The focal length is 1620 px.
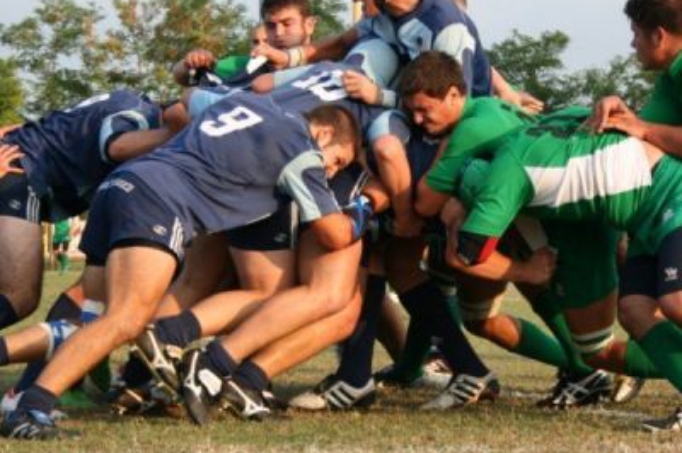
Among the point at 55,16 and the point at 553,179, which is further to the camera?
the point at 55,16

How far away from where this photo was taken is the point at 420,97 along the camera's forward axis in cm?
725

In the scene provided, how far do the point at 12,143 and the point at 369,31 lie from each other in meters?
1.93

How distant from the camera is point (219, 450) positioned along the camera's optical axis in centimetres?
615

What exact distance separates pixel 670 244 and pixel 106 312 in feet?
7.76

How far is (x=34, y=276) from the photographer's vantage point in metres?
8.06

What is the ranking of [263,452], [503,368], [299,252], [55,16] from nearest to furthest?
1. [263,452]
2. [299,252]
3. [503,368]
4. [55,16]

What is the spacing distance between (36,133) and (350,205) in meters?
1.82

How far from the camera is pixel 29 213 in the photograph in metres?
8.08

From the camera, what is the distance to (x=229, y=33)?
166ft

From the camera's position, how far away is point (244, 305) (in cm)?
751

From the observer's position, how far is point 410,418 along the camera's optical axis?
7546mm

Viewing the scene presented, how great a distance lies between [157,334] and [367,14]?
2.50 meters

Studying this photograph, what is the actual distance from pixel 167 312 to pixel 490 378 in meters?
1.67

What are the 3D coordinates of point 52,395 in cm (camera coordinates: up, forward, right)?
(-67, 646, -115)

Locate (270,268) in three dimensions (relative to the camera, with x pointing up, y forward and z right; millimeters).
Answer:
(-196, 7595, -331)

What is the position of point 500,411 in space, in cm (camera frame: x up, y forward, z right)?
(-90, 787, 78)

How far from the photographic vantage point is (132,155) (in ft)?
26.1

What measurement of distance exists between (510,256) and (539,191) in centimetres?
76

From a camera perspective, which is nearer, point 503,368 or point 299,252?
point 299,252

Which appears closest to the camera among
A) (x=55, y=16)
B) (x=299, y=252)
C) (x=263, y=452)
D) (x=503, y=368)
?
(x=263, y=452)

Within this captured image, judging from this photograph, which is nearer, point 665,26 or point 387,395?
point 665,26

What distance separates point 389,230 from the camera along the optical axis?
7778 millimetres
